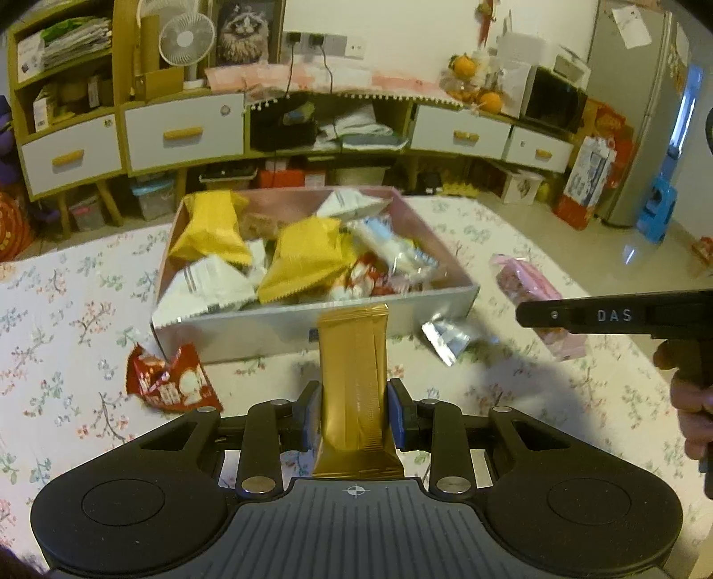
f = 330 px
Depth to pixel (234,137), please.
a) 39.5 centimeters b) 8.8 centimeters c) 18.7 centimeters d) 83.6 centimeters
d)
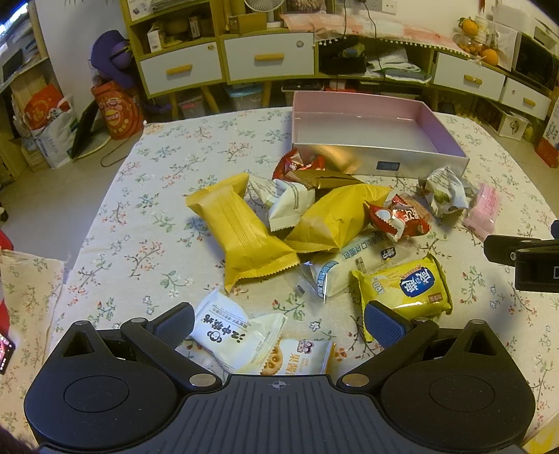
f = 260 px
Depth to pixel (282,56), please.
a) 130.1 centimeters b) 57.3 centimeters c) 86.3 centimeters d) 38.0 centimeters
c)
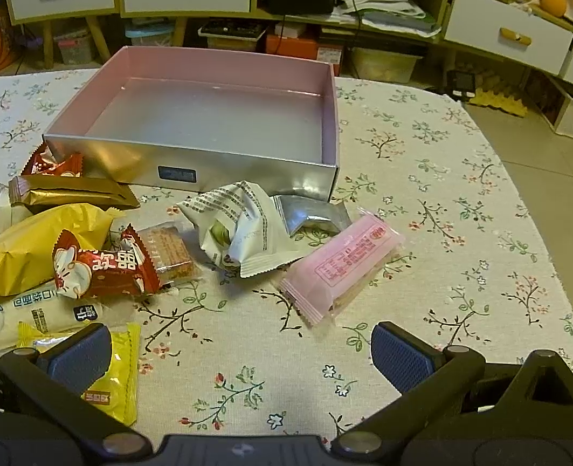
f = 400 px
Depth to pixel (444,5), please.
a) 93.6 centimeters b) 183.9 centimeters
a)
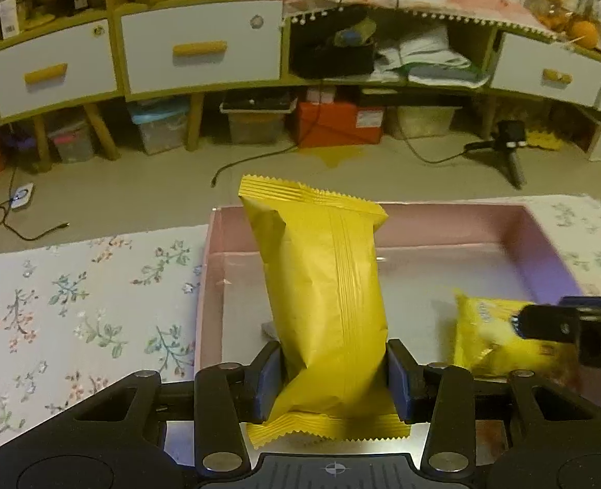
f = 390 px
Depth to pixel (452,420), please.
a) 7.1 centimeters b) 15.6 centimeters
a)
